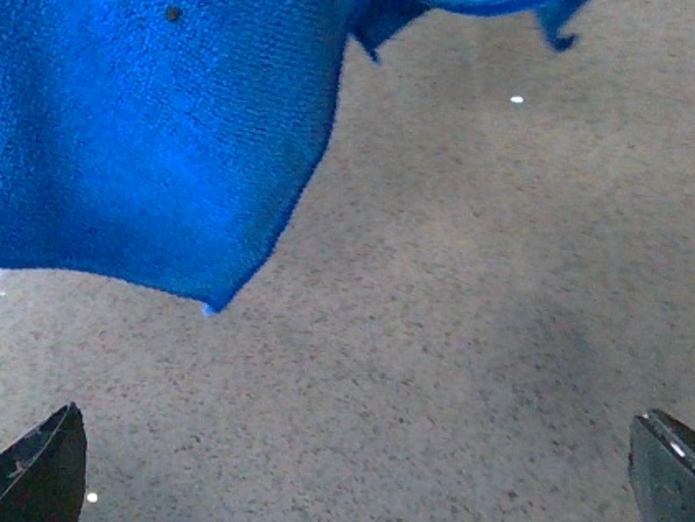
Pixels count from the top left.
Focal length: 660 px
Question: How far does the camera sit from the spot at pixel 384,242, in cm?
Answer: 42.5 cm

Question: The spot at pixel 97,483 is how far from the camera, in cm?
Answer: 37.6 cm

Question: How far is the spot at pixel 606,254 beyond the spot at pixel 183,173 as seen from the camera, in cm?
Answer: 15.8 cm

Question: I need to know which is nearer the camera, the spot at pixel 27,514 or the spot at pixel 129,88.
Answer: the spot at pixel 27,514

Question: camera to the spot at pixel 656,228 distance pls
Give it in cm.
Answer: 37.2 cm

Question: what is distance between the spot at pixel 183,173 and the spot at pixel 97,483
Give it in cm.
Answer: 24.8 cm

